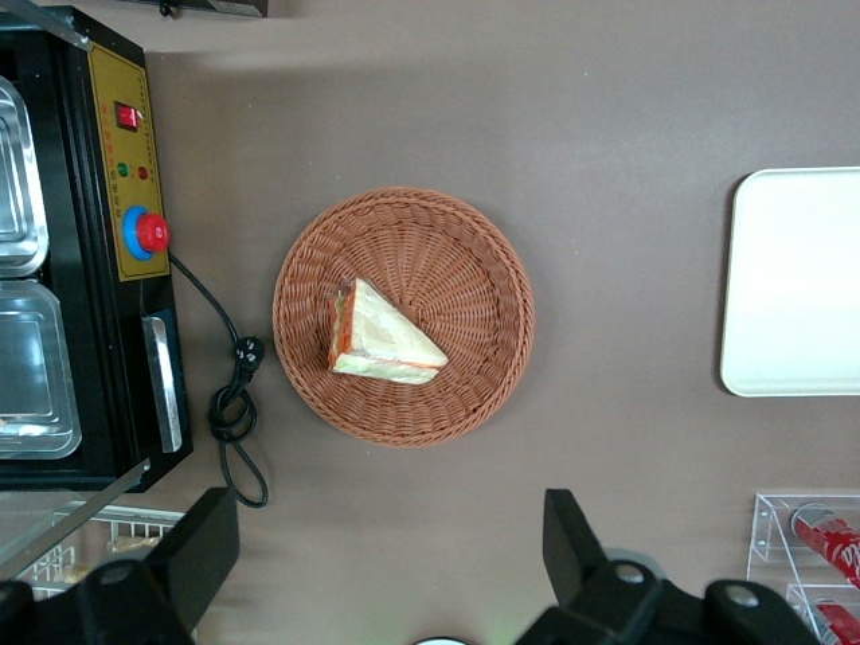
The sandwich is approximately 126 mm in width.
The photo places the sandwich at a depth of 532 mm.
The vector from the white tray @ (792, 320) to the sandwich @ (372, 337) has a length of 493 mm.
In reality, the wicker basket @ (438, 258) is 287 mm wide.
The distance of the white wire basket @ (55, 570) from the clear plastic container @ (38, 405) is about 299 mm.
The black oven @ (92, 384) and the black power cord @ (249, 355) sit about 161 mm from each other.
